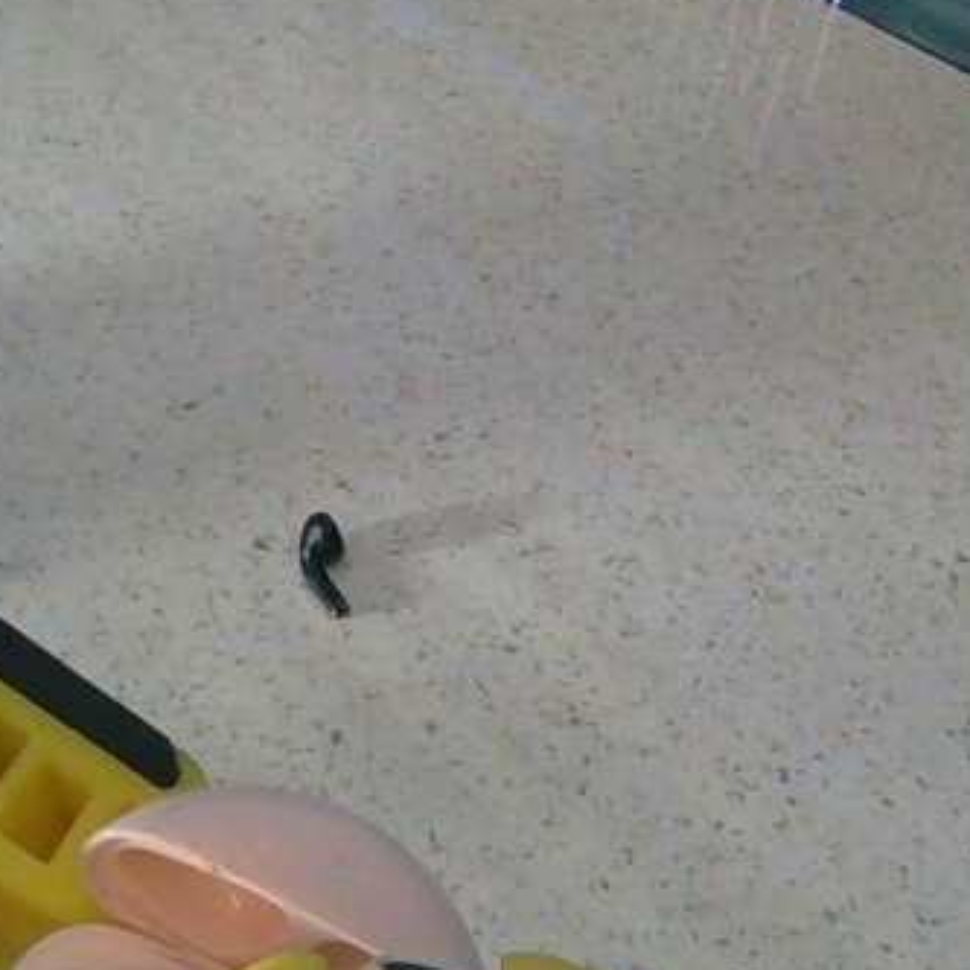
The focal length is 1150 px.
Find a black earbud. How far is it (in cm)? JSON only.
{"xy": [327, 566], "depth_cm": 34.9}
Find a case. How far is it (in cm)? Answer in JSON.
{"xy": [240, 892], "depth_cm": 11.1}
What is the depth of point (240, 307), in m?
0.42
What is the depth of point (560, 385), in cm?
39.9
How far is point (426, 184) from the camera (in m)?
0.46
